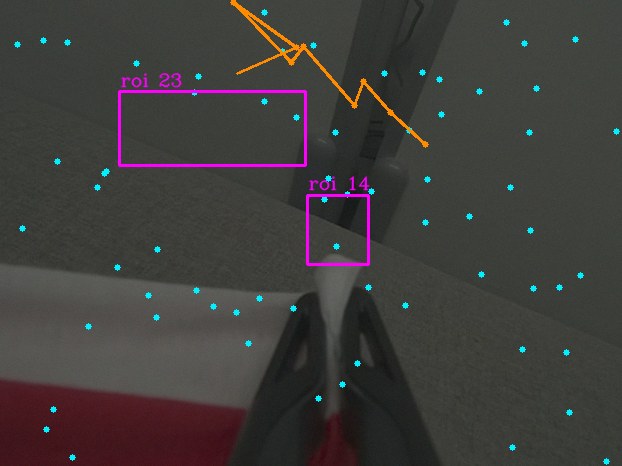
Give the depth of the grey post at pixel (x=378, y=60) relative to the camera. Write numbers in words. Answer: four hundred thirty-two millimetres
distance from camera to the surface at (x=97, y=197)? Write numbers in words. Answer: two hundred twenty-one millimetres
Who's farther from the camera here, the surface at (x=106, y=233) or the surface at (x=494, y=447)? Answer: the surface at (x=106, y=233)
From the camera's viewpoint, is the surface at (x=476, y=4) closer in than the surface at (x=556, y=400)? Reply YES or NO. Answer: NO
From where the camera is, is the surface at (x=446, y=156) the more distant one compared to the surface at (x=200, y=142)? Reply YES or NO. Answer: NO
